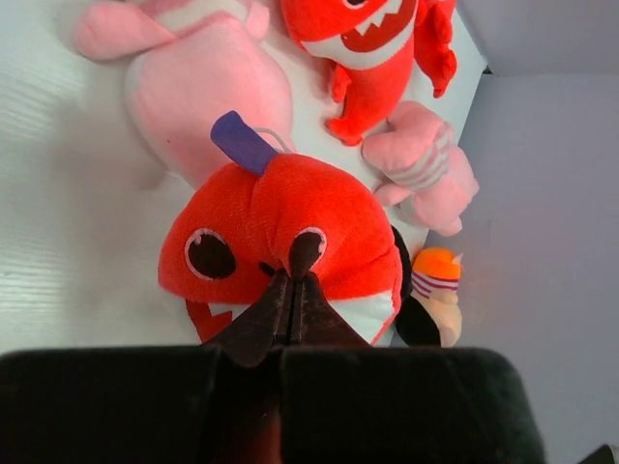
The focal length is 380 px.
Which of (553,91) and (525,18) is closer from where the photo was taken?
(525,18)

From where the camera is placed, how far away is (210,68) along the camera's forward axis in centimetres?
20.8

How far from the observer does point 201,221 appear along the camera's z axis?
153mm

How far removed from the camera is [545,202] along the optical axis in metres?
0.575

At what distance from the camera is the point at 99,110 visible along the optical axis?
9.49 inches

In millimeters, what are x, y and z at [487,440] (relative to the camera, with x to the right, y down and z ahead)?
(14, 16, 29)

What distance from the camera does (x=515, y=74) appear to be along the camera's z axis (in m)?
0.636

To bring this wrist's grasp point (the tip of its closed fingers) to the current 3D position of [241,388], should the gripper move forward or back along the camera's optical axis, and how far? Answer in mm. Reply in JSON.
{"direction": "back", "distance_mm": 103}

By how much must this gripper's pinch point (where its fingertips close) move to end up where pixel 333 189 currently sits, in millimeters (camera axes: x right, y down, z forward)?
(14, -35, 2)

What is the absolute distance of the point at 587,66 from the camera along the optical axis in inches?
21.53

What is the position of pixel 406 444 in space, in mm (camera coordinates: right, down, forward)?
(7, 16, 29)

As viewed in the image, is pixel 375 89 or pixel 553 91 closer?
pixel 375 89

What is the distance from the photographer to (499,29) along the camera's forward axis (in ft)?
1.751

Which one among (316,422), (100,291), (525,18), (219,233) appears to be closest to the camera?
(316,422)

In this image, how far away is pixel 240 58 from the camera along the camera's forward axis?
0.702 ft

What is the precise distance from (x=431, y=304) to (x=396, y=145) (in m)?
0.268

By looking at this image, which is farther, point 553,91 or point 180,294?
point 553,91

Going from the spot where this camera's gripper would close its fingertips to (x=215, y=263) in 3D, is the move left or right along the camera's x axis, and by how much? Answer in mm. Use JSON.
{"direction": "left", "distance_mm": 33}

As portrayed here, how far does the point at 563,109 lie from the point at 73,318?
0.690m

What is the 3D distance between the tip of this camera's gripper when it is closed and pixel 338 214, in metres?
0.030

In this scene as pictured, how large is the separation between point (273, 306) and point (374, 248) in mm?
64

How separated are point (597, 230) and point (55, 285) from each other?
638 mm

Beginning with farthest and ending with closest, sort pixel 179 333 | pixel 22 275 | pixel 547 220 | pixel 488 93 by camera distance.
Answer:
pixel 488 93
pixel 547 220
pixel 179 333
pixel 22 275

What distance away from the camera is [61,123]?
22.8 cm

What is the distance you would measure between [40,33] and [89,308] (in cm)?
17.7

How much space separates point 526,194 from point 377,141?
31.5 centimetres

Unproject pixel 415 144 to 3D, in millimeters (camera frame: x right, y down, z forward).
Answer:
(112, -101, 412)
